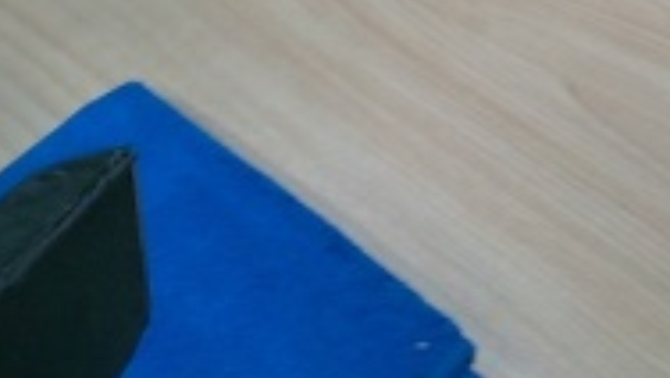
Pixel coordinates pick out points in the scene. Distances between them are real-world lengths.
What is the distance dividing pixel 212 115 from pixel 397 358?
0.120 meters

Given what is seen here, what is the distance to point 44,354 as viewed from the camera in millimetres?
76

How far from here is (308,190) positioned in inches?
9.86

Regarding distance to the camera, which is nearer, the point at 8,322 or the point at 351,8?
the point at 8,322

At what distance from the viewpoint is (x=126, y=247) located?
92 millimetres

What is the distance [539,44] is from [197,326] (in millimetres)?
155

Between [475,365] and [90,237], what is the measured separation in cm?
14.8

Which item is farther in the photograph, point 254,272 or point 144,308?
point 254,272

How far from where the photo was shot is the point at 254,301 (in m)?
0.211

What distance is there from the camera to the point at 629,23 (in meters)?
0.276

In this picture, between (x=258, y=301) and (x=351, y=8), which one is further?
(x=351, y=8)

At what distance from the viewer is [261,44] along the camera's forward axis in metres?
0.290

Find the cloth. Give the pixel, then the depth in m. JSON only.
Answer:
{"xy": [244, 361], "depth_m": 0.205}

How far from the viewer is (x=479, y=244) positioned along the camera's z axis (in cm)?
23.2

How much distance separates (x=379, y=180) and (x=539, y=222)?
0.052 m

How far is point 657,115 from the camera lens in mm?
251

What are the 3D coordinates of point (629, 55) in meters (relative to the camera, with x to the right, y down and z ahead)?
(0.106, -0.048, 0.267)

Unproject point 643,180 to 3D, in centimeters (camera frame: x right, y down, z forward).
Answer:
(9.8, -0.3, 23.7)
